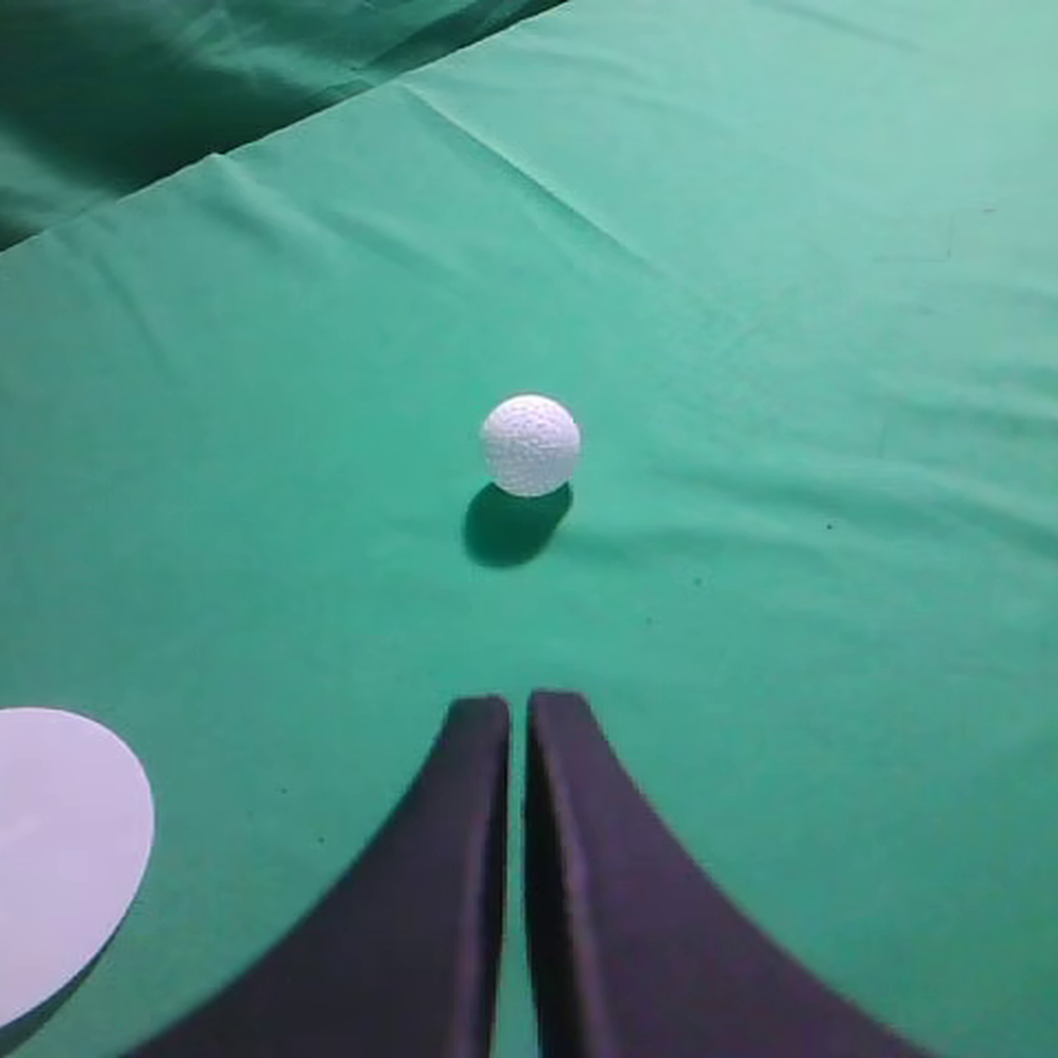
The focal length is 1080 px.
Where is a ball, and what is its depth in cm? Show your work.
Location: (530, 430)
Edge pixels: (516, 397), (549, 493)
Span in the image = √((549 − 516)² + (493 − 397)²) = 102 px
True span ≈ 3.6 cm
Distance from the camera = focal length × true span / span in the image = 1080 × 3.6 / 102 = 38.1 cm
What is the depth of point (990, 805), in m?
0.30
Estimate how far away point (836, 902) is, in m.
0.29
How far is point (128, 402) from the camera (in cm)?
47.1
